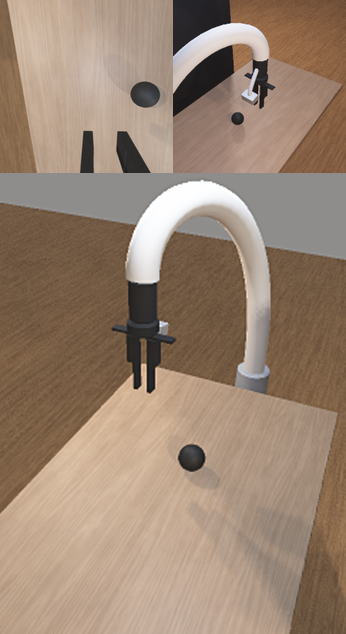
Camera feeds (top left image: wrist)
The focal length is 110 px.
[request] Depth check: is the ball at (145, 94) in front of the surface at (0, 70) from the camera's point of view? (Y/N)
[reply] Y
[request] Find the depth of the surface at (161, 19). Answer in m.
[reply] Approximately 0.230 m
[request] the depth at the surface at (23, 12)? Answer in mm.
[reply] Approximately 226 mm
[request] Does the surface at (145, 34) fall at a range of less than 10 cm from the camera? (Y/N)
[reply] N
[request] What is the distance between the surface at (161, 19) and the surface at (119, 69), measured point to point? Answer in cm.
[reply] Approximately 13.7 cm
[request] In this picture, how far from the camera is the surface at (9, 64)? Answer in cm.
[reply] Approximately 107.3 cm
